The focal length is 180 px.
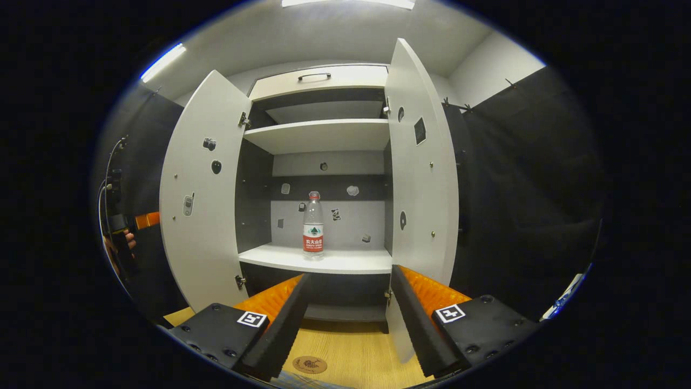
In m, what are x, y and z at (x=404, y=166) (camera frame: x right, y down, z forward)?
(0.132, -0.083, 0.370)

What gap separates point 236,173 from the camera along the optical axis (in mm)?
486

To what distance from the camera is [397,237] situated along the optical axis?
1.411 feet

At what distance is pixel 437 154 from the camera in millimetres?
199

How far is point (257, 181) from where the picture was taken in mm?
634

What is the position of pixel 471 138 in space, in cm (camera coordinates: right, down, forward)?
(87.2, -47.6, 90.2)

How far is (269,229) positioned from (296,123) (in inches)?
21.48

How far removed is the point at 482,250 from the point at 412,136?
3.425 ft

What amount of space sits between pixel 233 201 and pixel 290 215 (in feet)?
1.034

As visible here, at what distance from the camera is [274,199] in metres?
0.766

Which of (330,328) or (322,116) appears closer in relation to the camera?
(330,328)

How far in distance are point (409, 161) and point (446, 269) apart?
9.59 inches

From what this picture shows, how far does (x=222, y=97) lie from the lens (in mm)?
329

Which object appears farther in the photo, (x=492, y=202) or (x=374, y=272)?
(x=492, y=202)

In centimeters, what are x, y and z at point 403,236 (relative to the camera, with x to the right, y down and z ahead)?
(13.2, 9.8, 37.0)

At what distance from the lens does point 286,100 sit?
532 millimetres

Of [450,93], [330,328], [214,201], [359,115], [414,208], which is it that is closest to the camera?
[414,208]

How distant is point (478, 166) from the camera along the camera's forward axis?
2.872 ft

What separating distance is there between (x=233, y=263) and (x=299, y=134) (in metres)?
0.552

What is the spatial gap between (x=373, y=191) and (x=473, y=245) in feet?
2.632

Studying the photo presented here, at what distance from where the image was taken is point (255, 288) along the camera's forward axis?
53.9 centimetres

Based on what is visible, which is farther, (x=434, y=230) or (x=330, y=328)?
(x=330, y=328)

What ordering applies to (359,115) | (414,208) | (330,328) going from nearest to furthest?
(414,208) → (330,328) → (359,115)
